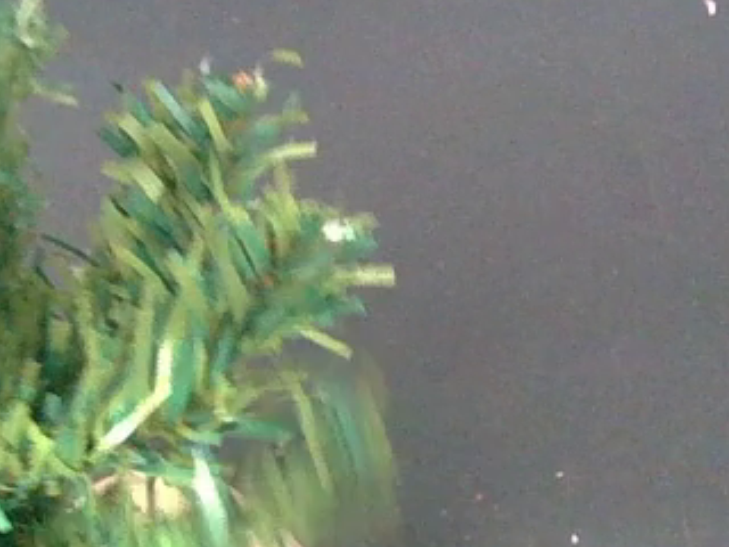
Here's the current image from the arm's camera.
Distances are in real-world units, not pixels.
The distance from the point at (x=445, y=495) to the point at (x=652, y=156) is 6.6 inches.
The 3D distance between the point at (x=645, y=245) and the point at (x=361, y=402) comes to 5.2 inches.
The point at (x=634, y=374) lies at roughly 13.4 inches from the camera.
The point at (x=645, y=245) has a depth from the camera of 14.3 inches.
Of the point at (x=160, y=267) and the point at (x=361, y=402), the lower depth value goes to the point at (x=160, y=267).
